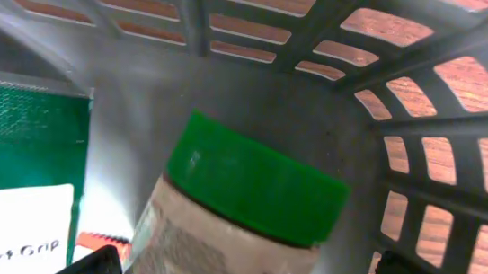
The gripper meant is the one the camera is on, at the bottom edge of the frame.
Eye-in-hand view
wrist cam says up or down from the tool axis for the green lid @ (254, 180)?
Up.

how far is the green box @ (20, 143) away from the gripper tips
Approximately 10.3 cm.

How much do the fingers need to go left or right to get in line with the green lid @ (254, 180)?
Right: 0.2 cm.

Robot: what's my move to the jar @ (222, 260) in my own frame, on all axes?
Left: 0.7 cm, then up: 0.8 cm, then back: 0.6 cm.

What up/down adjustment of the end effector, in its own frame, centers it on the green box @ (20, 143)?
Up: 2.8 cm.

